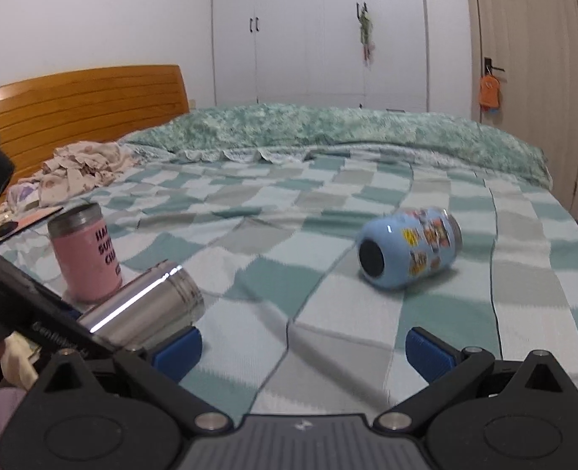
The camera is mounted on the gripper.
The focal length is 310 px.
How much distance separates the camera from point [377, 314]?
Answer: 29.9 centimetres
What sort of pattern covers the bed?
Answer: checked squares
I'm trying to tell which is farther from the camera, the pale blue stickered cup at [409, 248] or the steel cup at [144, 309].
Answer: the pale blue stickered cup
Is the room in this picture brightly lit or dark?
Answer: brightly lit
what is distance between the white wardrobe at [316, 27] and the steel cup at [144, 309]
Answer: 235.5 centimetres
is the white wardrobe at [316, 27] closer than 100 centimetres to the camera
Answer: no
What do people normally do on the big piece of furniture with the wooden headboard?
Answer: sleep
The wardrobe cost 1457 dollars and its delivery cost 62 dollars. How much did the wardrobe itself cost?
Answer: 1457 dollars
